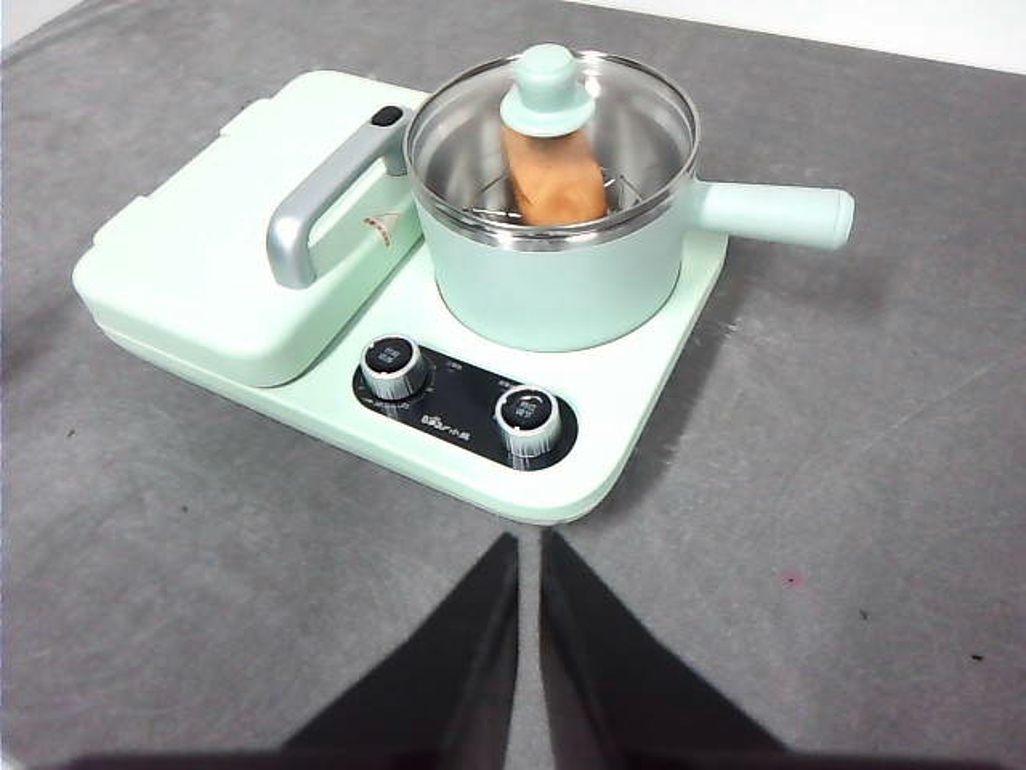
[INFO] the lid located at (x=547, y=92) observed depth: 356 mm
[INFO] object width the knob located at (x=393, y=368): 33 mm
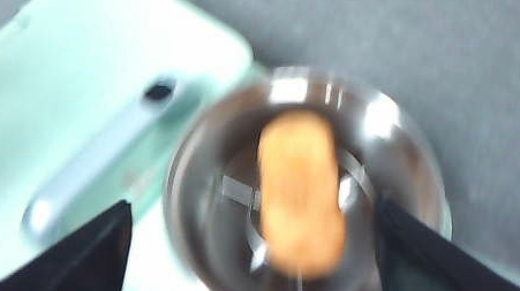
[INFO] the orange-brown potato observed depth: 283 mm
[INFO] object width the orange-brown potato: 42 mm
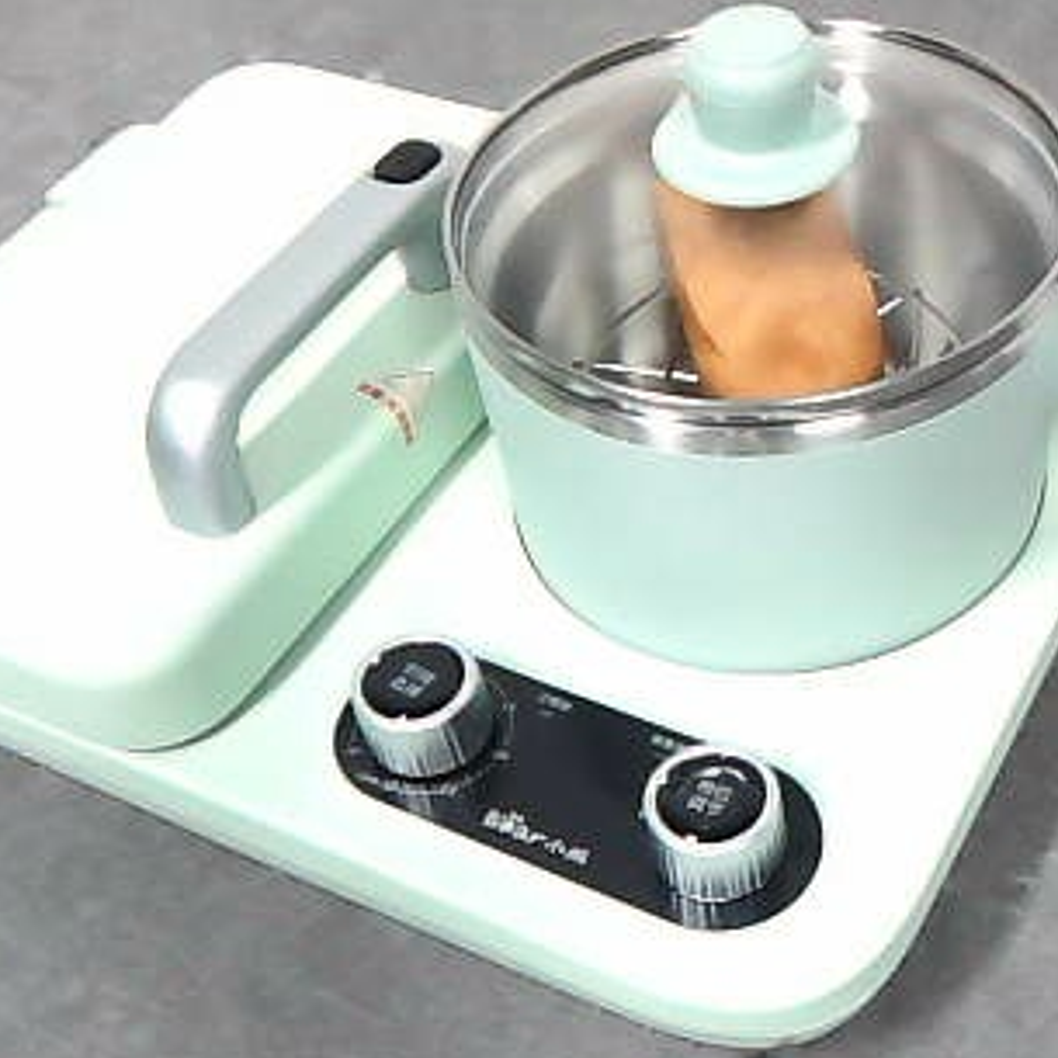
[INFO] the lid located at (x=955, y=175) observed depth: 419 mm
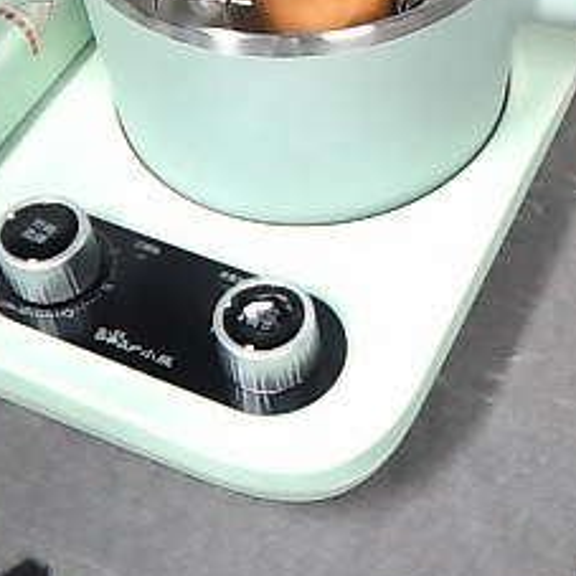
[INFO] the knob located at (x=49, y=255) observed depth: 378 mm
